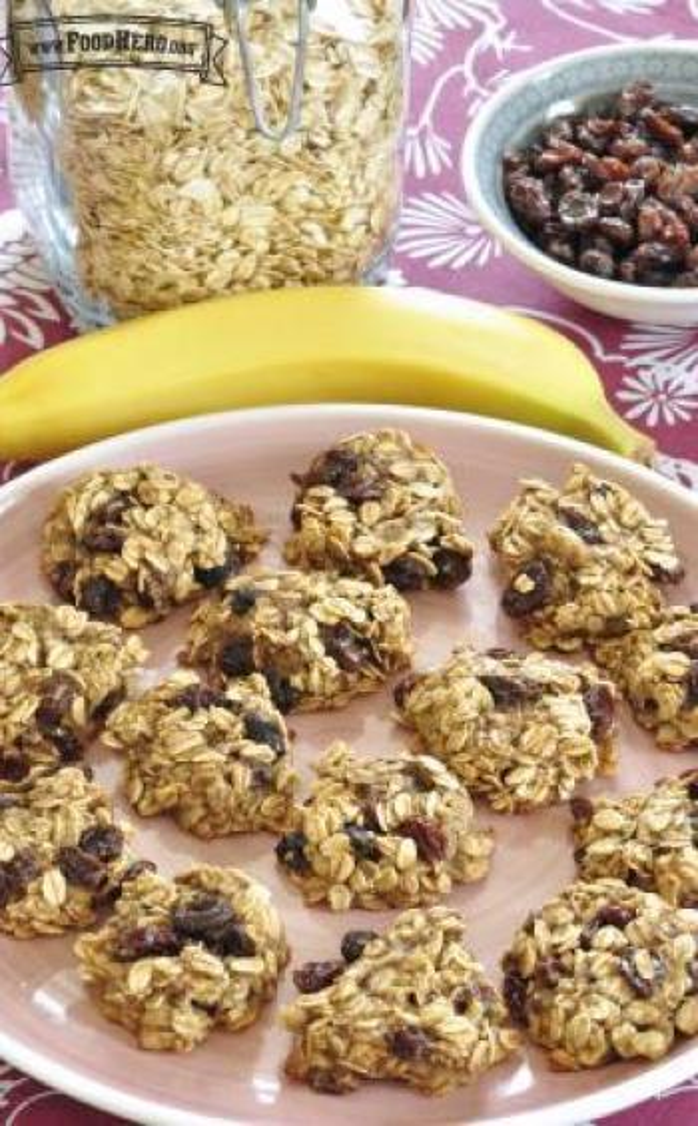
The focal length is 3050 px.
How far is pixel column 204, row 391 from the raisin at pixel column 346, row 477? I need it in inches. -> 2.2
Give me the direct distance from pixel column 557, row 194 to pixel column 106, row 861. I need it in inches. -> 10.4
What's the depth of pixel column 204, row 391 in this frame? I need it in inches. -> 30.6
